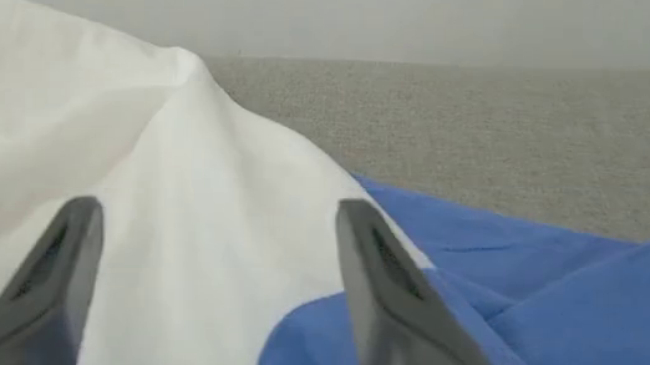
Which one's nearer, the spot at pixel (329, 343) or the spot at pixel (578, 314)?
The spot at pixel (329, 343)
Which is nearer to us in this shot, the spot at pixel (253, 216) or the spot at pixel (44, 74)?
The spot at pixel (253, 216)
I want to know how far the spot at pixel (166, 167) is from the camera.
256 millimeters
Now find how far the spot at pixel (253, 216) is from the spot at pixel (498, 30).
367 millimeters
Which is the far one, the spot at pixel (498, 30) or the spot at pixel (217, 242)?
The spot at pixel (498, 30)
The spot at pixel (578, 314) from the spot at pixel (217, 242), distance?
122 millimeters
